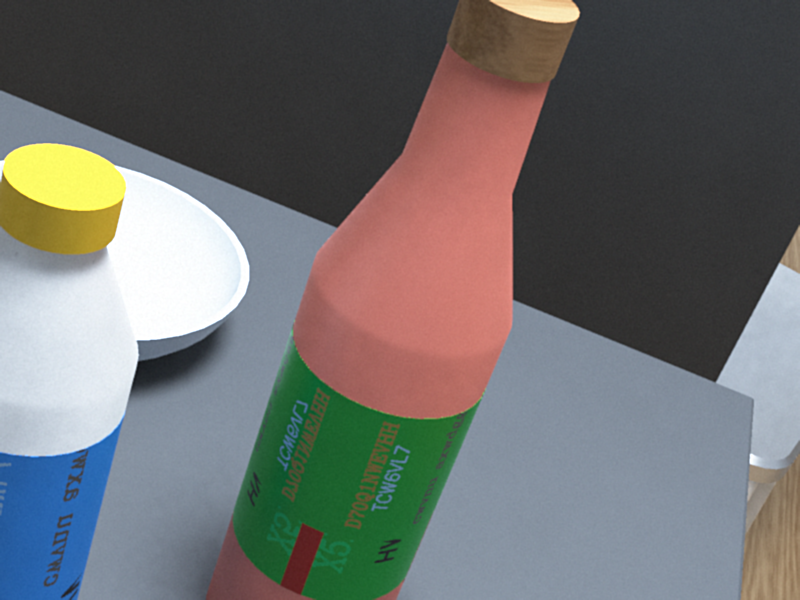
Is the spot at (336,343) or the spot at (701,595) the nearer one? The spot at (336,343)
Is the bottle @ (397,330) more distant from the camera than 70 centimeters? Nope
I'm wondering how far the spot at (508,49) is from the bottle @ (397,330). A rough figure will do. 8 centimeters
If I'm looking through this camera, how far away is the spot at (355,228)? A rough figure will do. 39 centimeters
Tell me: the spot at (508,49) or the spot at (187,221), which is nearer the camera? The spot at (508,49)
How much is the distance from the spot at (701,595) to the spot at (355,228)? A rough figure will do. 25 centimeters
